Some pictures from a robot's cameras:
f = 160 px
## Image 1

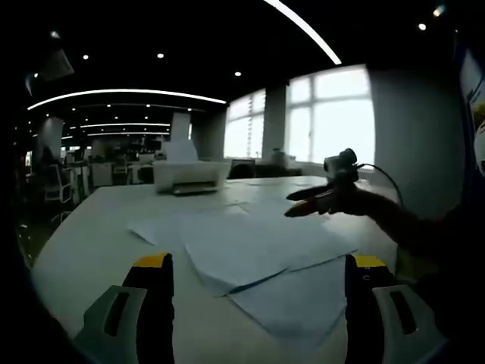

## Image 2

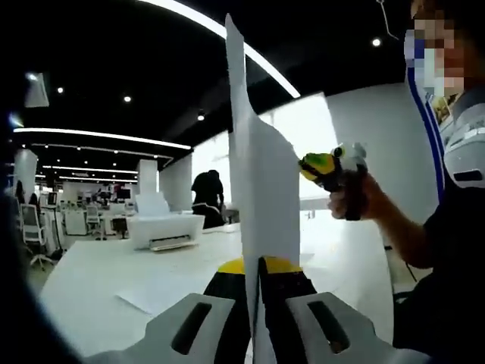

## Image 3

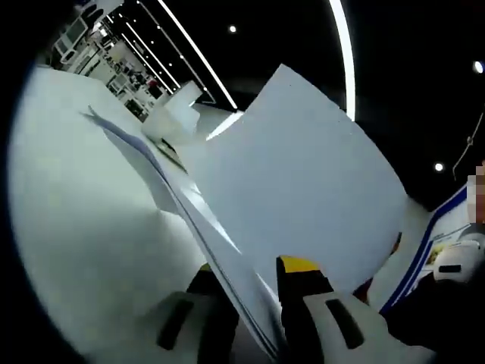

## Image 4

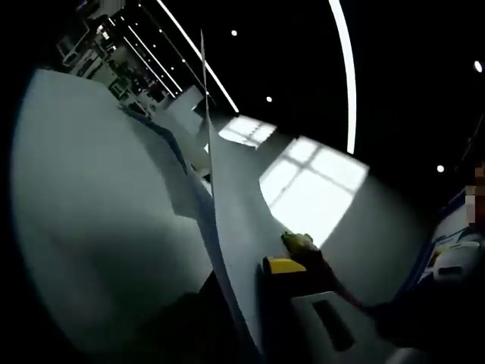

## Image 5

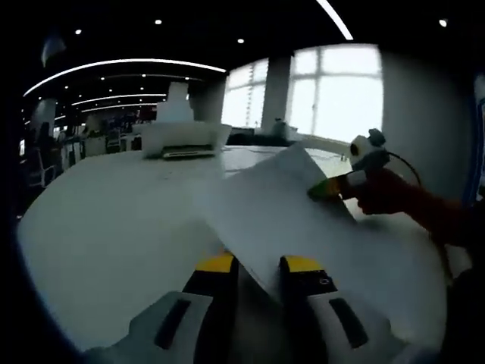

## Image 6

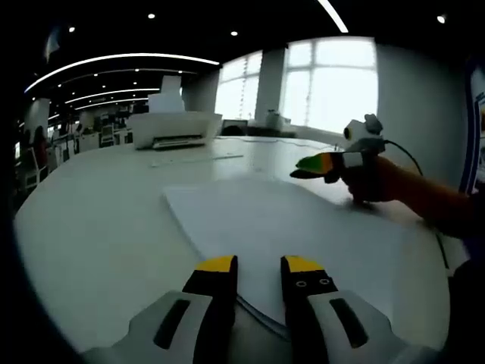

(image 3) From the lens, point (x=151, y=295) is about 0.3 feet away.
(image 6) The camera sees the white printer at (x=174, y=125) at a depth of 2.0 feet.
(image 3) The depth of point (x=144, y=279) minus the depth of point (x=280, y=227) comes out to -0.3 feet.
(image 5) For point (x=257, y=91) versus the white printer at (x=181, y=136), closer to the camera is the white printer at (x=181, y=136).
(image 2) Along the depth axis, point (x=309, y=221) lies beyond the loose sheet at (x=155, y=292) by 3.2 feet.
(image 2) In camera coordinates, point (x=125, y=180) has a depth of 15.9 feet.
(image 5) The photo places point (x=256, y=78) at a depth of 10.8 feet.
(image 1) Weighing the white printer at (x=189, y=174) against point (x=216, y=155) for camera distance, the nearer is the white printer at (x=189, y=174).
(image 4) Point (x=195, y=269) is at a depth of 0.5 feet.
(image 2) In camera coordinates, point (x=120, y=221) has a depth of 6.7 feet.
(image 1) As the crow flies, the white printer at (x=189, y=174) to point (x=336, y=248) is 2.4 feet.
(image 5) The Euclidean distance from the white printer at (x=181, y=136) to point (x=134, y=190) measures 1.4 feet.
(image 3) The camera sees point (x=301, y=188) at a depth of 0.6 feet.
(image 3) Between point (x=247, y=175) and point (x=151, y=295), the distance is 0.5 feet.
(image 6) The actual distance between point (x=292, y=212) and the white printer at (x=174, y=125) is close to 2.1 feet.
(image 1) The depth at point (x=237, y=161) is 9.6 feet.
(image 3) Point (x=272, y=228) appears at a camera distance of 0.6 feet.
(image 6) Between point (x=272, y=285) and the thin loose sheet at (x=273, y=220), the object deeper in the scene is the thin loose sheet at (x=273, y=220).
